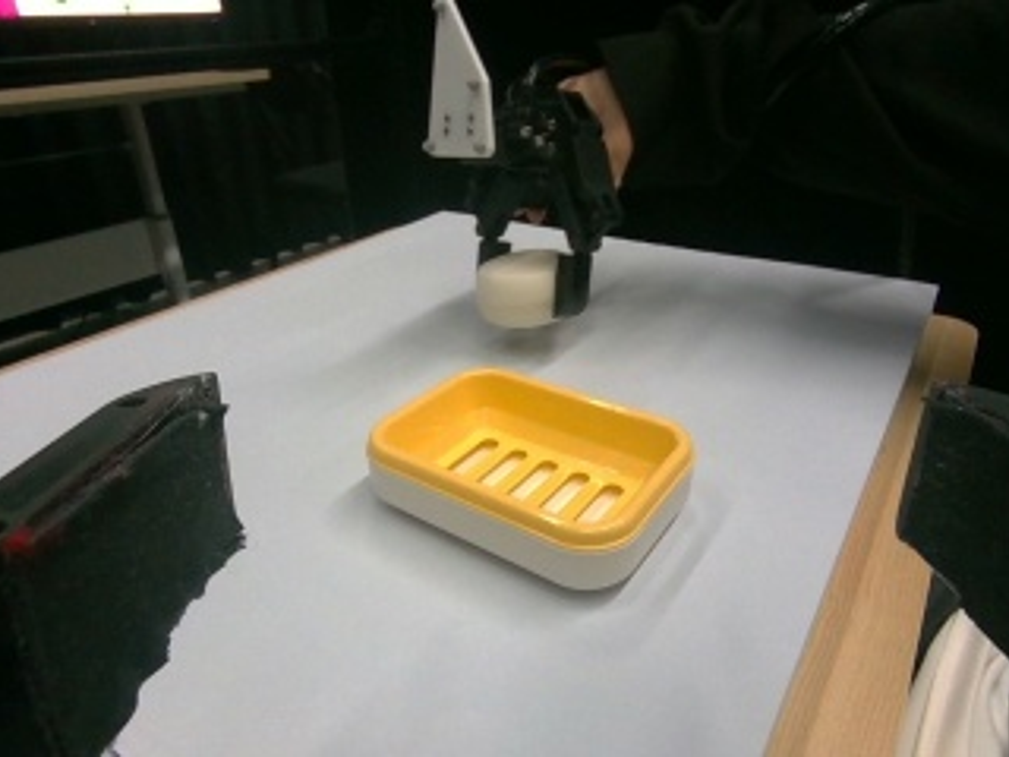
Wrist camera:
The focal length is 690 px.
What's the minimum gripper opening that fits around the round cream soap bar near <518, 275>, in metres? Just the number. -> 0.05
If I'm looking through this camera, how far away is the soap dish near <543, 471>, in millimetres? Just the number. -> 331
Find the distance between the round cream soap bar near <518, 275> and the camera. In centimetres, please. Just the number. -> 42
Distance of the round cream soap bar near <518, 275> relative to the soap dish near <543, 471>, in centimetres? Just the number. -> 14
